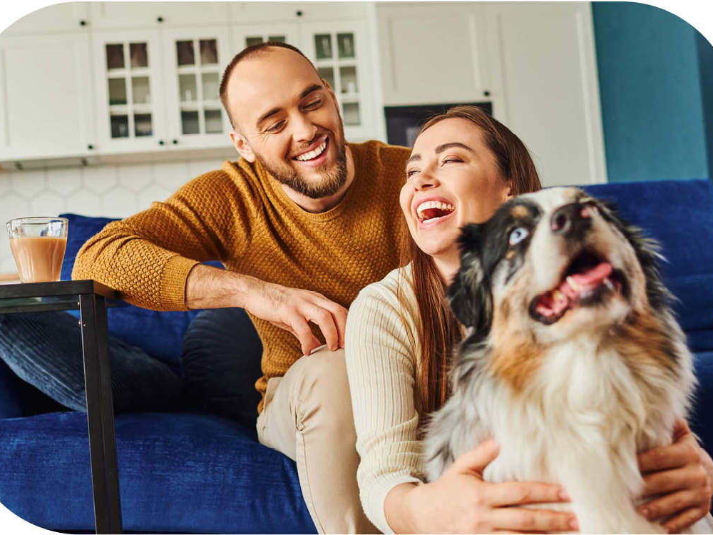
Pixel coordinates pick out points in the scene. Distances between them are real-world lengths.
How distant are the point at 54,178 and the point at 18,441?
370 cm

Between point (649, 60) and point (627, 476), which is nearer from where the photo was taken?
point (627, 476)

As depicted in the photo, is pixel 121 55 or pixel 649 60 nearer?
pixel 649 60

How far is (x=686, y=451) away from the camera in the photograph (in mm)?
795

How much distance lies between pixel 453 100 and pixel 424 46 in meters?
0.42

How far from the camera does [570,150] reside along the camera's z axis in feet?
14.5

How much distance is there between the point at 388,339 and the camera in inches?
40.0

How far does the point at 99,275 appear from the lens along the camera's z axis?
4.58 feet

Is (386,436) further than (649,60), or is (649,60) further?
(649,60)

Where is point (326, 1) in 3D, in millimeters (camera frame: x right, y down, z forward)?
(-216, -1896, 4537)

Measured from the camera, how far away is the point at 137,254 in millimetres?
1396

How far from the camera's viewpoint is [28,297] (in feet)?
3.71

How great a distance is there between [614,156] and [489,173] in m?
3.71

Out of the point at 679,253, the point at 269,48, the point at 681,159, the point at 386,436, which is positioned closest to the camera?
the point at 386,436

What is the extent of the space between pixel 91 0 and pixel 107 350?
160 inches

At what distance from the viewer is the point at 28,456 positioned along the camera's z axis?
1437mm

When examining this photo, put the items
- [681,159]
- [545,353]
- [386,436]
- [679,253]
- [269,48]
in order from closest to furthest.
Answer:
[545,353] → [386,436] → [269,48] → [679,253] → [681,159]

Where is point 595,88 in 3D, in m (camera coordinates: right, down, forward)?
(1.66, -1.24, 4.42)

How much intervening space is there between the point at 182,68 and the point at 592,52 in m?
2.87

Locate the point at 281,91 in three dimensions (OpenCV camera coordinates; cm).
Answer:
(-19, -45, 162)

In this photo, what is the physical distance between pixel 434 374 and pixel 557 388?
12.7 inches

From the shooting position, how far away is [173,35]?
4.50m

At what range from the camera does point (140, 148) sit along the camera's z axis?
447 centimetres
